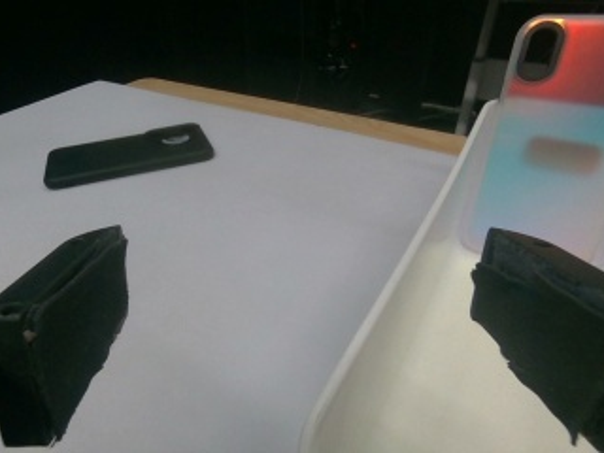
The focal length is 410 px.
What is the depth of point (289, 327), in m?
0.241
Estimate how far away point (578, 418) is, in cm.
6.8
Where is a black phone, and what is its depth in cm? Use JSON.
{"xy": [127, 153], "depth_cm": 41.7}
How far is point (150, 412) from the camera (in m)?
0.202
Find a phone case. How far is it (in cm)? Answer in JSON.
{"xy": [569, 133], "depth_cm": 24.1}
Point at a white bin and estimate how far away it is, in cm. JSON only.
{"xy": [385, 312], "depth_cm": 12.0}
